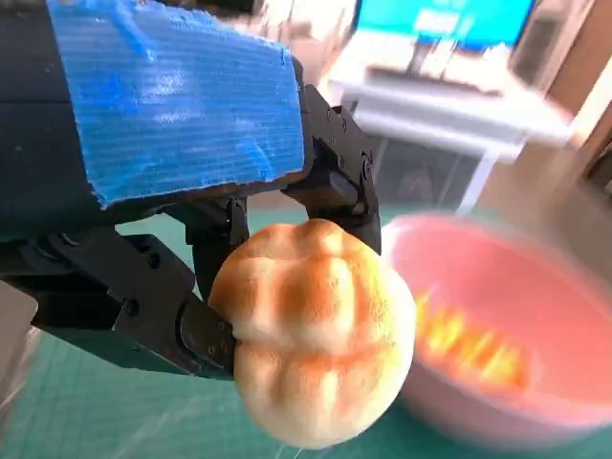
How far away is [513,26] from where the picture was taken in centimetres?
108.3

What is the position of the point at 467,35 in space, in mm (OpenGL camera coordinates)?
(479, 579, -1097)

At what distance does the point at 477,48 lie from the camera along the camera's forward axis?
1.143 metres

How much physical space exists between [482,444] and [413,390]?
7.1cm

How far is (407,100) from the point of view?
1041 mm

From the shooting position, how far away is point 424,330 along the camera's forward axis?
1.053 feet

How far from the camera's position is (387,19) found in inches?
43.07

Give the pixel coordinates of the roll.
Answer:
(316,330)

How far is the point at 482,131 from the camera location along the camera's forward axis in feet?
3.514

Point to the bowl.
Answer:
[535,316]

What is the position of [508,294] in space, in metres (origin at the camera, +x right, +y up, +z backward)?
(0.195, -0.060, -0.357)

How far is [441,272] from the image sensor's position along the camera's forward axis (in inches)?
14.62

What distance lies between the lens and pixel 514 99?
3.874 feet

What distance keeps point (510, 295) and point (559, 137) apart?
87.4cm

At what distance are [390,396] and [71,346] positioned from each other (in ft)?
0.914

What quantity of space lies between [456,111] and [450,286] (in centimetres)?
82.3
